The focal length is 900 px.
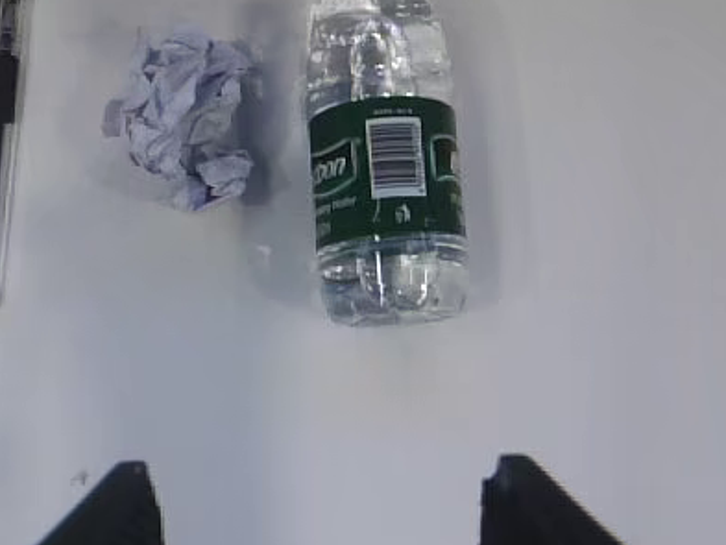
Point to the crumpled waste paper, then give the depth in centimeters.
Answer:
[183,119], 34.7 centimeters

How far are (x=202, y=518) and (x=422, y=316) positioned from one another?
12.7cm

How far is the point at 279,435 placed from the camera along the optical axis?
387mm

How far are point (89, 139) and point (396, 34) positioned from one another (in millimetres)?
147

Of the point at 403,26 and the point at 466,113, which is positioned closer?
the point at 403,26

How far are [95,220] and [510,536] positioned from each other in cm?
33.1

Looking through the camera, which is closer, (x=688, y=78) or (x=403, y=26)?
(x=403, y=26)

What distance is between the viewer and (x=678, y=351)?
39.7cm

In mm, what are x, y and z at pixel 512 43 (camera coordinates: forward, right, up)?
(418, 68, 104)

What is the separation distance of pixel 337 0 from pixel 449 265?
0.12m

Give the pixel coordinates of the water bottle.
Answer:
(385,161)

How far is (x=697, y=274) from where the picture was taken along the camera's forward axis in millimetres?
403

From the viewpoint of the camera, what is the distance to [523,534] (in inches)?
3.86

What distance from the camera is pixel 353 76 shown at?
1.174 ft

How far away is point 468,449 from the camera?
0.39 metres

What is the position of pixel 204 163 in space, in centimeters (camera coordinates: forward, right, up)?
(37.5, -6.6, 4.5)

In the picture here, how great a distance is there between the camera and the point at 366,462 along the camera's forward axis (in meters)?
0.39

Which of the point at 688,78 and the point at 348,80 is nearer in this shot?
the point at 348,80

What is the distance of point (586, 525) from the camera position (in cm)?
9.8
